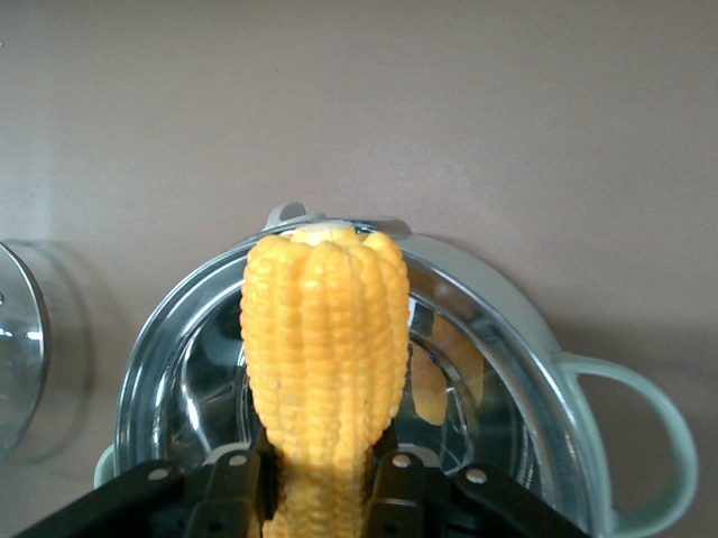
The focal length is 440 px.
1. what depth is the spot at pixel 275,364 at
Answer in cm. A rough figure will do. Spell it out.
twelve centimetres
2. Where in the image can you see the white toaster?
no white toaster in this image
